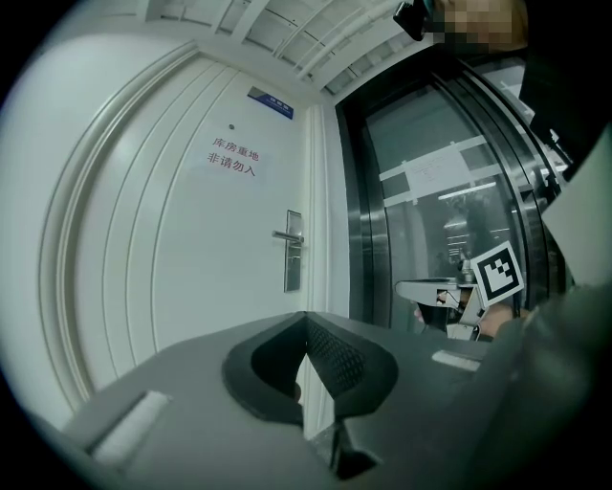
[request] Depth of the lock plate at pixel (x=293, y=251) from the viewer (inches)? Answer in a sentence.
[reply] I'd estimate 22.2 in.
[request] Guess how far the surface at (x=402, y=306) is from the lens. (in inches) Tell me briefly.
[reply] Depth: 23.5 in.
[request] What's the range from the camera to the surface at (x=282, y=156) (inches)? Tell me briefly.
[reply] 23.8 in from the camera.
[request] How far from the camera would you say the surface at (x=337, y=294) is (inches)? Answer in a sentence.
[reply] I'd estimate 25.1 in.
